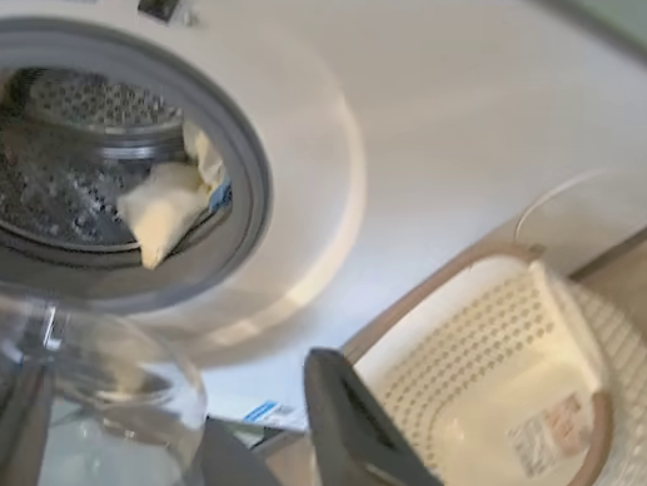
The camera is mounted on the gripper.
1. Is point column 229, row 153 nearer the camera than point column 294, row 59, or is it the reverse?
point column 294, row 59
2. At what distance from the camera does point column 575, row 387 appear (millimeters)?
approximately 629 millimetres
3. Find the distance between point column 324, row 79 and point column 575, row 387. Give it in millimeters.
approximately 394 millimetres
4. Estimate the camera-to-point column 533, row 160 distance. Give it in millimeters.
approximately 506 millimetres
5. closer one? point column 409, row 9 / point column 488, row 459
point column 409, row 9
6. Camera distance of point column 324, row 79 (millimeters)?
approximately 425 millimetres
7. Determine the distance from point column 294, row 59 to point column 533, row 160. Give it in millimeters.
approximately 204 millimetres
